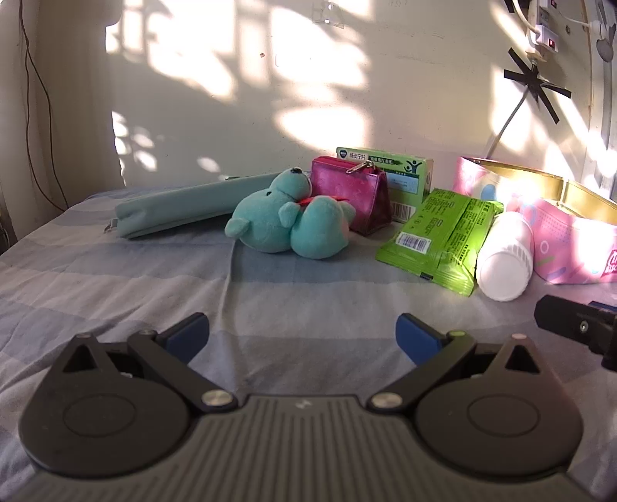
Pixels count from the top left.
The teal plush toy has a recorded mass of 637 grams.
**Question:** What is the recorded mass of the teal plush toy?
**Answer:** 637 grams.

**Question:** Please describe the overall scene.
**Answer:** A gripper faces a surface covered with a striped grey cloth, on which several items are arranged in front of a pale wall. The items include a teal plush toy, a long teal case, a magenta pouch, green packaging, a white bottle-like object and a pink container. Patches of sunlight fall across the wall, and cables are visible at the sides.

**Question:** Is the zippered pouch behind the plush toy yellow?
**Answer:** No, it is magenta.

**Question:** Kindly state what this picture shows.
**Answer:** The picture shows a dark gripper in front of a collection of small, colourful items on a striped cloth beside a sunlit wall.

**Question:** From where this photo was taken, how far away is the green medicine box at pixel (x=401, y=178) in meters? Leave out the unit.
**Answer:** 0.313

